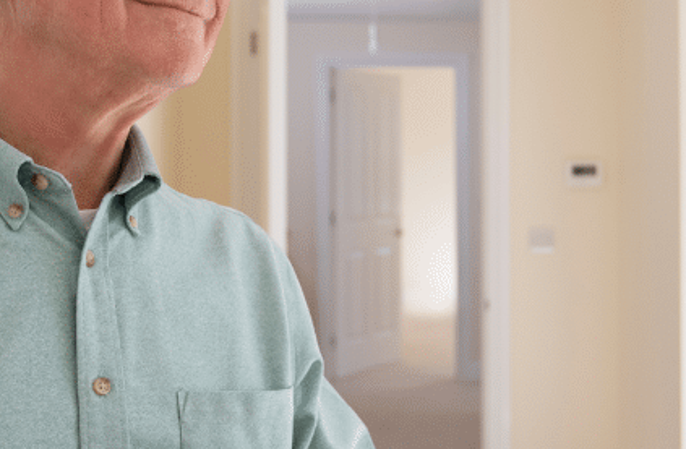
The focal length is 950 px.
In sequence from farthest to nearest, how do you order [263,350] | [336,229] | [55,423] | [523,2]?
[336,229] > [523,2] > [263,350] > [55,423]

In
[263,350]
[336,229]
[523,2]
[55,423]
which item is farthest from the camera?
[336,229]

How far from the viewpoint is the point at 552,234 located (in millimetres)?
3703

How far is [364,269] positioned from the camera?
22.6ft

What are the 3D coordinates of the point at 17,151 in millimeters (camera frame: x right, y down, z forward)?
(-251, -58, 763)

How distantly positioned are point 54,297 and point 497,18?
3157mm

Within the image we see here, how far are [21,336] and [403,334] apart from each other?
7.57m

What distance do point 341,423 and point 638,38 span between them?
2793 millimetres

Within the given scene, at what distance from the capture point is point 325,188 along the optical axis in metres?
6.52

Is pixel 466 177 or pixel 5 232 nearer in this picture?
pixel 5 232

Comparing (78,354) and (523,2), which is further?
(523,2)

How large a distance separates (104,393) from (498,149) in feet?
10.1

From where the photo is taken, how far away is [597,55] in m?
3.66

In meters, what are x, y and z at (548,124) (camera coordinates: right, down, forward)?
(0.82, -0.40, 3.69)

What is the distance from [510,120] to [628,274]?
0.75m

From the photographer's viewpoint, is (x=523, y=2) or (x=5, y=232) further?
(x=523, y=2)

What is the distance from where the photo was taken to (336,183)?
21.5 ft

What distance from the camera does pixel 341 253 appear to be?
21.5ft

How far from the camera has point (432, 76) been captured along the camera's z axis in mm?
8828

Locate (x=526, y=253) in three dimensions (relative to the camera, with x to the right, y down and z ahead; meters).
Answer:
(0.73, 0.11, 3.72)

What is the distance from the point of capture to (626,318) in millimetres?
3634

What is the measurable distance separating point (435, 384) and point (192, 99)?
11.7ft

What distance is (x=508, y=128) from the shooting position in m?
3.69
